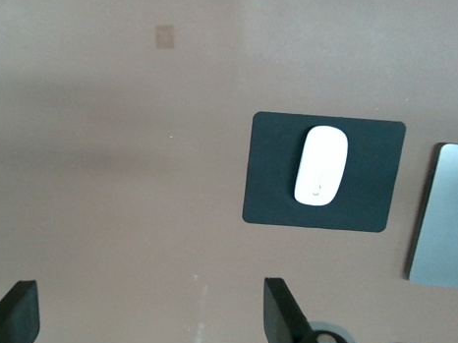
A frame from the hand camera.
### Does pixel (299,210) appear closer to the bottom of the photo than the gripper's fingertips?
No.

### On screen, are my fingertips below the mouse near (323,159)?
Yes.

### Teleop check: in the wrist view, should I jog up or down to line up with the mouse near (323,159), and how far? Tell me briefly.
0.8 cm up in the wrist view.

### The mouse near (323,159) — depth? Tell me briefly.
Maybe 51.1 cm.

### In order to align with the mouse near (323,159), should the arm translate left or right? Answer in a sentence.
The answer is right.

